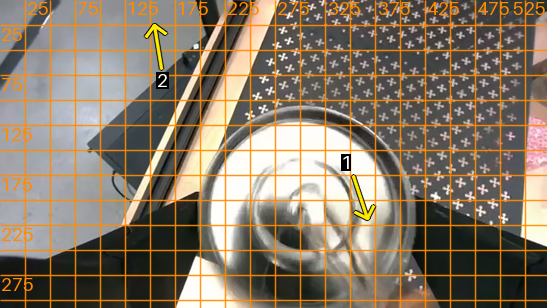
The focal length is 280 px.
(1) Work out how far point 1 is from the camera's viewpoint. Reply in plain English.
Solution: Point 1 has a depth from the camera of 9.9 cm.
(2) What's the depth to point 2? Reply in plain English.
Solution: The distance between the camera and point 2 comes out to 134.9 cm.
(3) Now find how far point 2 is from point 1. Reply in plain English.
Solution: Going straight from point 1 to point 2 covers 155.2 cm.
